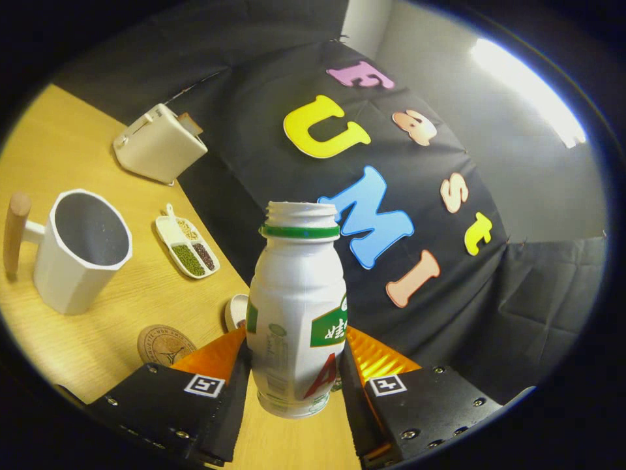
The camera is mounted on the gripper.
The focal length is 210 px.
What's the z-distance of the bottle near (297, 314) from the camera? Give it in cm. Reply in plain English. Measured from the camera, the bottle near (297, 314) is 8.8 centimetres away.
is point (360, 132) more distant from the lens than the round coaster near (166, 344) Yes
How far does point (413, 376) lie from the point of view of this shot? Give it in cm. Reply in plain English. From where the picture was taken, point (413, 376) is about 6.3 centimetres away.
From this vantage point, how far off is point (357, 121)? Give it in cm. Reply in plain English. The depth of point (357, 121) is 83.2 centimetres.
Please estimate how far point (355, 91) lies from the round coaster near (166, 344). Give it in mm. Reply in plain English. As the crow flies, point (355, 91) to the round coaster near (166, 344) is 1260 millimetres.
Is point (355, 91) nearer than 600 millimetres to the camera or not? No
